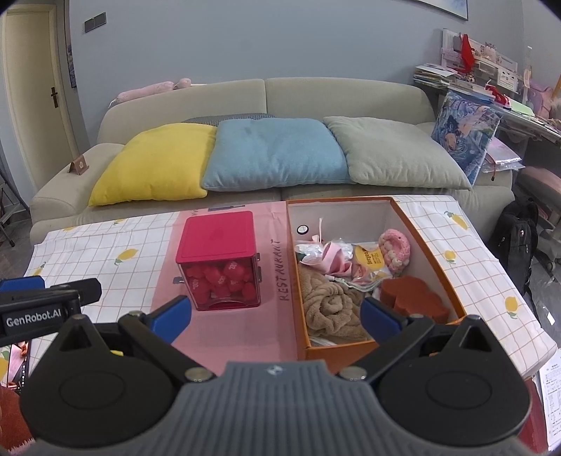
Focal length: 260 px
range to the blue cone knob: blue cone knob not visible
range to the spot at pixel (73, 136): 2.266 m
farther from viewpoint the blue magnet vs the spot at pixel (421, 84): can't see any blue magnet
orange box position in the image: (432, 261)
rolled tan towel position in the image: (330, 305)
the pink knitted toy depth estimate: 0.440 m
